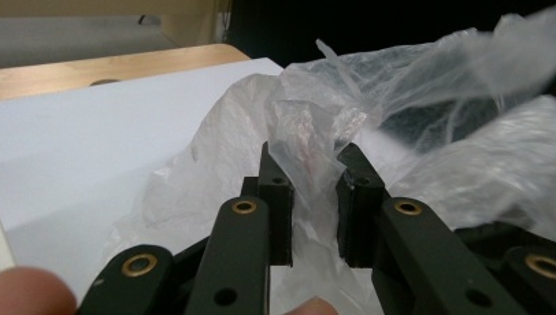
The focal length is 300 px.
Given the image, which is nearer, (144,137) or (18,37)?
(144,137)

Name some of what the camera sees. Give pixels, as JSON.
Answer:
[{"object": "bag", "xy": [426, 96]}]

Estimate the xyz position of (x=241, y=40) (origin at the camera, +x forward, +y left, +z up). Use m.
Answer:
(1.421, 0.174, 0.561)

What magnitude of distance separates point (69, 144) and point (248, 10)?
1.233m

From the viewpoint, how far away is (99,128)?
0.292 metres

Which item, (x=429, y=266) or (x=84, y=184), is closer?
(x=429, y=266)

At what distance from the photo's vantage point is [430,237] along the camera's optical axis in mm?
62

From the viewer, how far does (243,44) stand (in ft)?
4.657

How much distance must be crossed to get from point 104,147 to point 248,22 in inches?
48.25

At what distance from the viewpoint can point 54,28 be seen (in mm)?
1852

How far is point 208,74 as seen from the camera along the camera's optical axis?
0.422 metres

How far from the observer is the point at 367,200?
0.079 metres

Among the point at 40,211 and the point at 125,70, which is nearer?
the point at 40,211

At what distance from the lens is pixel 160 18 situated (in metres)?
2.235

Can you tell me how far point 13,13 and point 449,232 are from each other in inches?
62.52

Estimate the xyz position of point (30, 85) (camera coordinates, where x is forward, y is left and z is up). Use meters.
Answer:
(0.346, 0.290, 0.084)

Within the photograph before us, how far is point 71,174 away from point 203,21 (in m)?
1.795

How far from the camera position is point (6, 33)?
1.682m
